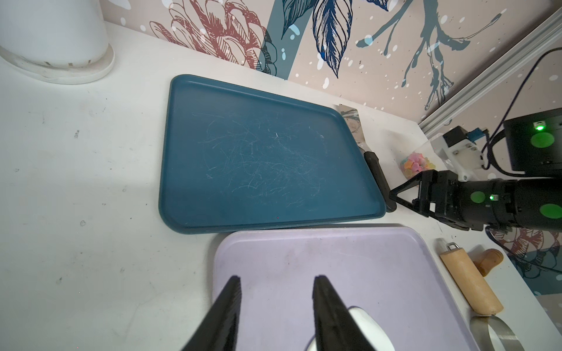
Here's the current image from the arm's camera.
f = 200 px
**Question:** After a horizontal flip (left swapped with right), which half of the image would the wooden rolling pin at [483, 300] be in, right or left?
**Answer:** left

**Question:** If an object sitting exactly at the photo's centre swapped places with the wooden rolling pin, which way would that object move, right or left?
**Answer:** right

